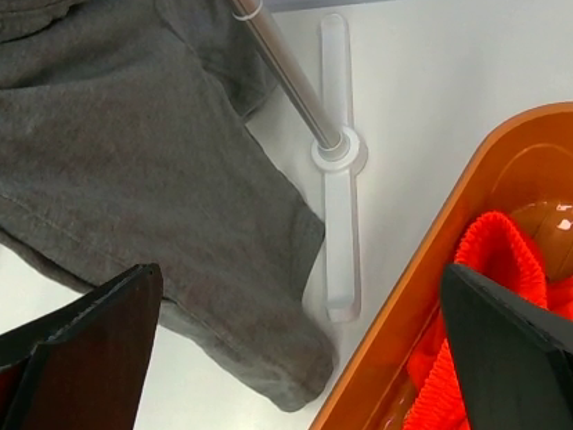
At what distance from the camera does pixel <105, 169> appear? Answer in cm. 30.0 centimetres
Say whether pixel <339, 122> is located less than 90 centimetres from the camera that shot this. Yes
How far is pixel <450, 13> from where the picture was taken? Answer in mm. 631 millimetres
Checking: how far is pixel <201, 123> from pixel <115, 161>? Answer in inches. 5.0 inches
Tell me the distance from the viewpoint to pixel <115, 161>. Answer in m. 0.310 metres
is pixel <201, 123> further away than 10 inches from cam Yes
